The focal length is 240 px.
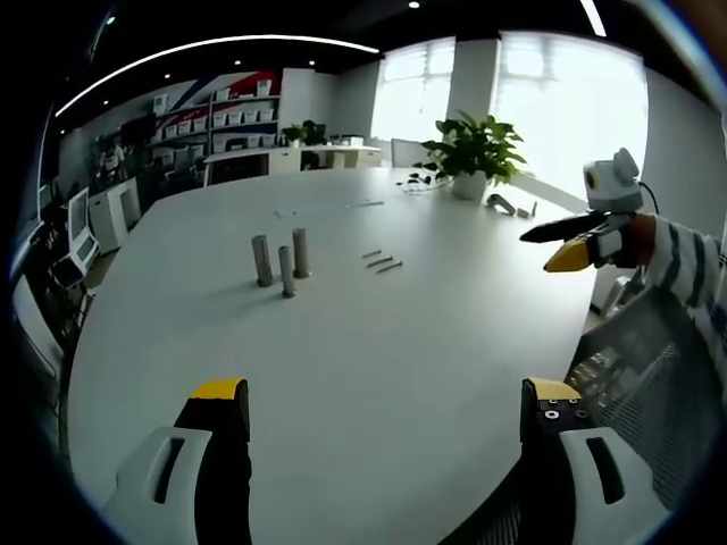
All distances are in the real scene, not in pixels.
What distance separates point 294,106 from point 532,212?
5469 millimetres

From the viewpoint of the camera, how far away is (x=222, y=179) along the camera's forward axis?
365.4 centimetres

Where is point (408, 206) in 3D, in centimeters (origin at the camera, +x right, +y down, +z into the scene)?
(8.6, -19.8, 65.8)

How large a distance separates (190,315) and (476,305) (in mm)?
375

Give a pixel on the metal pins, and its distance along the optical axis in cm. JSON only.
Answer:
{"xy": [284, 261], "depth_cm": 25.5}

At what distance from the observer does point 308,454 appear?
0.133 m

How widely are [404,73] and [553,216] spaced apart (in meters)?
3.574

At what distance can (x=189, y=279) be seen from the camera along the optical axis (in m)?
0.275

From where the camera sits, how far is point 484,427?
0.161 meters

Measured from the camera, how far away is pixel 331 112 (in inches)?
183.58

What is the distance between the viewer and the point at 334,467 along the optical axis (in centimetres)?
12.8

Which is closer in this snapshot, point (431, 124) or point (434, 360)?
point (434, 360)

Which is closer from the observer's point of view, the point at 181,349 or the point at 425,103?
the point at 181,349

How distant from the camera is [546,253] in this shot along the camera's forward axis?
0.512 meters

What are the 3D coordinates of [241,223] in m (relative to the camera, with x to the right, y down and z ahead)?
(-0.305, -0.116, 0.458)

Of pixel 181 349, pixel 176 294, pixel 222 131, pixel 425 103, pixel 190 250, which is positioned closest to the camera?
pixel 181 349

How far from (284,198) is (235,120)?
5.259 m

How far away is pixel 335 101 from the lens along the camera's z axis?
450.7 cm
